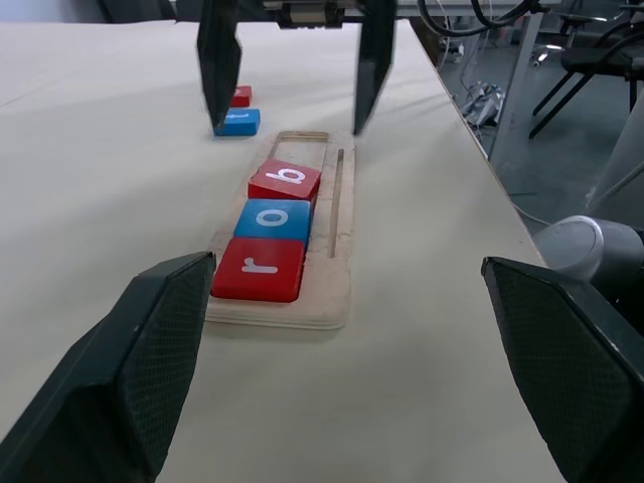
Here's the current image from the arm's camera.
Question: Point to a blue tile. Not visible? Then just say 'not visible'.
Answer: x=237, y=122

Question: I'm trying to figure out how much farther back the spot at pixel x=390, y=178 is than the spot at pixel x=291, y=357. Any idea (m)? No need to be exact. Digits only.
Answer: 0.09

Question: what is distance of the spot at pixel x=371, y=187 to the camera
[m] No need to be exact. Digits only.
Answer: 0.21

